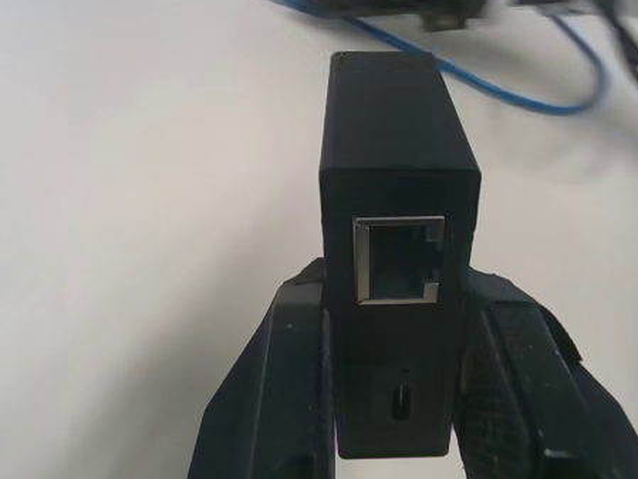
Is pixel (x=485, y=299) at less than 18 centimetres from the camera? (yes/no) Yes.
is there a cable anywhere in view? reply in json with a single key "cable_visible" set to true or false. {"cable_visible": true}
Identify whichever of pixel (x=294, y=307) and pixel (x=374, y=63) lies farther from the camera. Pixel (x=374, y=63).
Tell me the distance from the viewpoint to the box seen at (x=398, y=259). 7.3 centimetres.
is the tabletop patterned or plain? it's plain, a pale off-white with no pattern on it.
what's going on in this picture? a gripper's two dark jaws are around a black box with a metal-rimmed square port, above a pale surface with a blue cable in the background.
